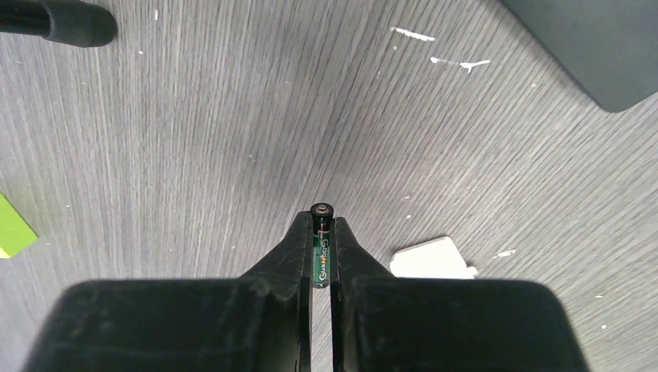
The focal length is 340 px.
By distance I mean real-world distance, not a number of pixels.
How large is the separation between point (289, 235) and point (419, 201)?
0.245 ft

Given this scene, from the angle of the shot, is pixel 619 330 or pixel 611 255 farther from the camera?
pixel 619 330

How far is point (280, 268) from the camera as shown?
8.7 centimetres

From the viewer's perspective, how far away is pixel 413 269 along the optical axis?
182 mm

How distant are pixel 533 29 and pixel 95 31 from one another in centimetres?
17.3

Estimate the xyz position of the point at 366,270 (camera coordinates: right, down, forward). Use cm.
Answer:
(0.9, 2.2, 8.7)

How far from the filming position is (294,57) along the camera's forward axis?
141mm

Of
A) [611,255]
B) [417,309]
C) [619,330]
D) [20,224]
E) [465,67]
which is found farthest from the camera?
[20,224]

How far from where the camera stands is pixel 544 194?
14.5 centimetres

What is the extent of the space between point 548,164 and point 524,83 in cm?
3.7

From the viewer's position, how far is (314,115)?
0.15 metres

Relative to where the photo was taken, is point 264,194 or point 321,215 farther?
point 264,194

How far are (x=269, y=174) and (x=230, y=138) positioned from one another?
27 mm

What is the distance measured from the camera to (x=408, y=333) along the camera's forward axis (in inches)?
1.22

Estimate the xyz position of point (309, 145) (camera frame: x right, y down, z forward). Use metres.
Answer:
(-0.010, -0.020, 0.163)

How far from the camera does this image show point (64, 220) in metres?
0.26

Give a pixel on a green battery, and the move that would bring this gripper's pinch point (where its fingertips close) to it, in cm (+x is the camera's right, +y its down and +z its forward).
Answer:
[322, 249], offset (0.0, 0.7, -2.2)

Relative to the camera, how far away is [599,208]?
0.14 meters
